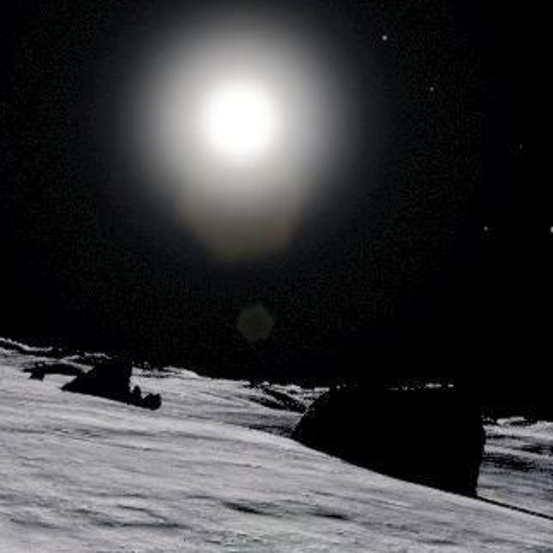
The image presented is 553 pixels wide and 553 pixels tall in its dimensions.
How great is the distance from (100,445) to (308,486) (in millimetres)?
6964

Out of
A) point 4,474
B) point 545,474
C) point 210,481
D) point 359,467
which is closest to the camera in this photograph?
point 4,474

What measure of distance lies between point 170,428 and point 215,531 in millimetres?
19438

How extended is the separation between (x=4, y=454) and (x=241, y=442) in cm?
1372

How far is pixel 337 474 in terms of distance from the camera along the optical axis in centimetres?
1726

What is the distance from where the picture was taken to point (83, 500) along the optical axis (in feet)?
28.1

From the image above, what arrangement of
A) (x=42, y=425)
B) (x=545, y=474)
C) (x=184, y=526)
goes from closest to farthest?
(x=184, y=526) < (x=42, y=425) < (x=545, y=474)

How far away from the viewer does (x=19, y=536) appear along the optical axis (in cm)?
610

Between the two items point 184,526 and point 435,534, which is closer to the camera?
point 184,526

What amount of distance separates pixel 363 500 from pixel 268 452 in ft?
29.4

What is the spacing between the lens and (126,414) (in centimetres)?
3117

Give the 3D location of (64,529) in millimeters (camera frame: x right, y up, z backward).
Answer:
(-2819, -3398, -6681)

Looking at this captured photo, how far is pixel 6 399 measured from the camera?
1227 inches

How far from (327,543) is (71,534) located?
3.77 meters

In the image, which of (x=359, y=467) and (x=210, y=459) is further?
(x=359, y=467)

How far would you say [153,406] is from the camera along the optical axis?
53.9 metres

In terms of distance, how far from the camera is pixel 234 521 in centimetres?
846

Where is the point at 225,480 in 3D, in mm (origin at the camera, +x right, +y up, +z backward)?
(-1274, -5175, -12909)

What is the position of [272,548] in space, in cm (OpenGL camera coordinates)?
(-6, -384, -706)

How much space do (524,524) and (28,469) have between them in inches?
485

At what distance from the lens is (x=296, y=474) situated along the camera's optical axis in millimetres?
15710

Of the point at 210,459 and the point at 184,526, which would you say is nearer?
the point at 184,526

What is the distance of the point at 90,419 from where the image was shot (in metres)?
25.1
